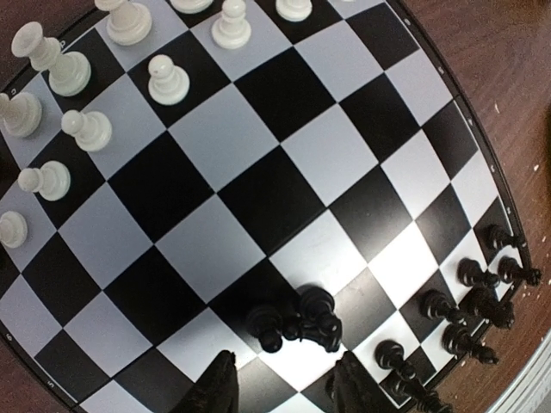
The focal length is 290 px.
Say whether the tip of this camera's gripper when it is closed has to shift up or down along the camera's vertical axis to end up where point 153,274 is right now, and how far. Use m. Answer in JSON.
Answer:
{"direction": "up", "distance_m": 0.030}

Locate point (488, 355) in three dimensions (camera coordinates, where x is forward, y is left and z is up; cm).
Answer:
(11.2, -10.6, -7.3)

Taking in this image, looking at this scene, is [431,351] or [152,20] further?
[431,351]

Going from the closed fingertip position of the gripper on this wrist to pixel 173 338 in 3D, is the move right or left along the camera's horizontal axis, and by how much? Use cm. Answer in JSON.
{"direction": "left", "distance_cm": 4.7}

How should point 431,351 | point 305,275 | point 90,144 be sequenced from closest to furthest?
point 90,144
point 305,275
point 431,351

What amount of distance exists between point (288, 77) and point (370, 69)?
40mm

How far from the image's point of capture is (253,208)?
112mm

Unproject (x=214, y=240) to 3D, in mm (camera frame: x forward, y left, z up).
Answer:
(110, 27, -10)

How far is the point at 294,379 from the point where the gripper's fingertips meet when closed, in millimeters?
38

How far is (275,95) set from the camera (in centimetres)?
11.0

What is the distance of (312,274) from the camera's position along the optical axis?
11.9cm

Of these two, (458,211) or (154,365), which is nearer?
(154,365)

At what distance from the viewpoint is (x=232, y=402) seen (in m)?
0.075

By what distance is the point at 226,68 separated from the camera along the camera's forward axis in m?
0.105

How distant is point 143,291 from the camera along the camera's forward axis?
0.344 ft

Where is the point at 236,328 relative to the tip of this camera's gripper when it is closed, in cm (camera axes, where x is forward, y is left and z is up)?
(2.1, 2.1, 0.6)

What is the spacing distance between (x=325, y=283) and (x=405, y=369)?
0.057m

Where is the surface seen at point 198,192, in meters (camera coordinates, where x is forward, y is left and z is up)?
(0.107, 0.032, 0.009)

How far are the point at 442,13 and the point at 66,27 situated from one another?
0.221m

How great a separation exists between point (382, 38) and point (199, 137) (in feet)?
0.327

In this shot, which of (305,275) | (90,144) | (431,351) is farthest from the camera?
(431,351)

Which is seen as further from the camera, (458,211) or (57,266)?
(458,211)

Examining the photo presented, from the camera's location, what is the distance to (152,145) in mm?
102

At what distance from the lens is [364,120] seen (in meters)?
0.119

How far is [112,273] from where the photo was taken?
0.334 ft

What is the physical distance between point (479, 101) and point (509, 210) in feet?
0.247

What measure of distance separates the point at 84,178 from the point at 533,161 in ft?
0.963
